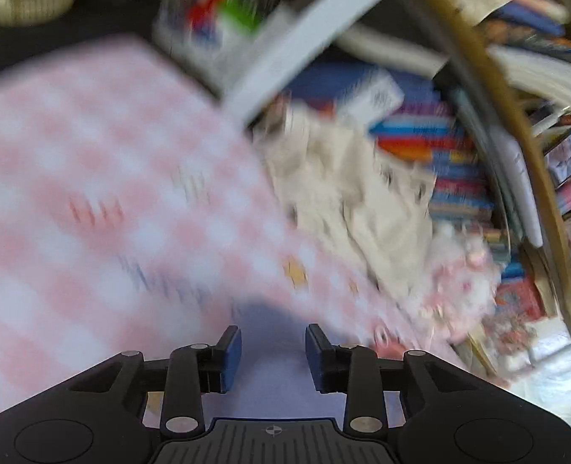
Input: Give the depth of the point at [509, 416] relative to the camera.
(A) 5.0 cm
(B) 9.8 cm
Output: (A) 5.0 cm
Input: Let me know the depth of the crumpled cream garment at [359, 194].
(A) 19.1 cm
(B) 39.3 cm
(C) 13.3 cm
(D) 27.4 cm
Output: (B) 39.3 cm
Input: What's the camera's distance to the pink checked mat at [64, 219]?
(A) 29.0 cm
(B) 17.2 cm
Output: (B) 17.2 cm
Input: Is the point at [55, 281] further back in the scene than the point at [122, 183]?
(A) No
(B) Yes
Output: (A) No
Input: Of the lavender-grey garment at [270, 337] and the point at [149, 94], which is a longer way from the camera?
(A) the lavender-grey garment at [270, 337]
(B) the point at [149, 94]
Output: (B) the point at [149, 94]
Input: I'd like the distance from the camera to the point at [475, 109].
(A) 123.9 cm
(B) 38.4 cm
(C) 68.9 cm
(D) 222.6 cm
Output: (B) 38.4 cm
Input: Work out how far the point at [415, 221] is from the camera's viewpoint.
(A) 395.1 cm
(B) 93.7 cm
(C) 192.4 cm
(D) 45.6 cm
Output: (D) 45.6 cm
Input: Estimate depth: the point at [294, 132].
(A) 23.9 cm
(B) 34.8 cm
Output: (B) 34.8 cm
